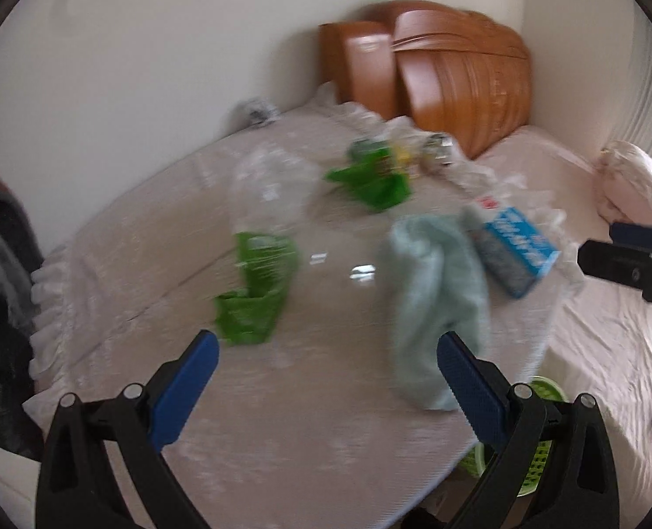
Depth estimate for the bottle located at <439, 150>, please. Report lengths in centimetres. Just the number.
31.0
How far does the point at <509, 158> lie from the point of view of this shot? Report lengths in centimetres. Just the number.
88.8
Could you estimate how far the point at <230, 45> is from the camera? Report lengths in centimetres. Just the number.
35.4
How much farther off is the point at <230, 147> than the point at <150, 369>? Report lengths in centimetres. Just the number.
22.5
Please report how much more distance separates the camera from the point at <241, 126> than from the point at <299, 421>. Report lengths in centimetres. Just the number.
30.0
